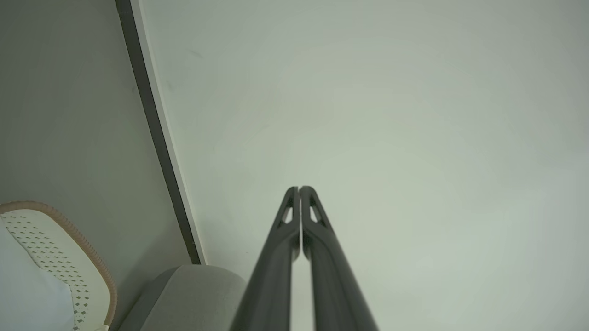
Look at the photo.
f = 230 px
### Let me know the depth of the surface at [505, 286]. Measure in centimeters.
100.4

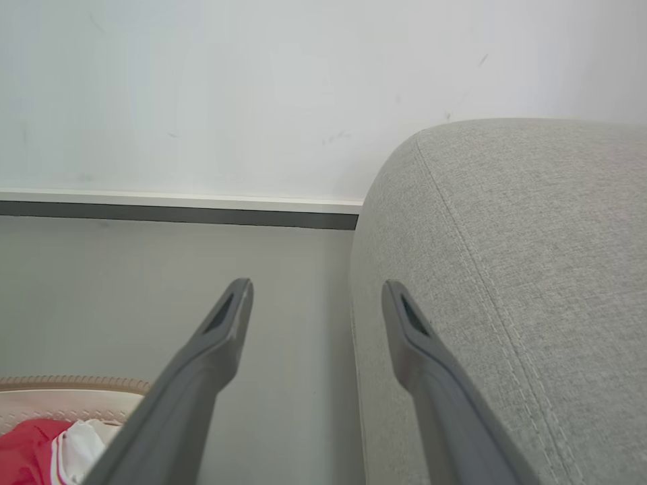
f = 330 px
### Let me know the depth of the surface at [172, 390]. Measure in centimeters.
6.7

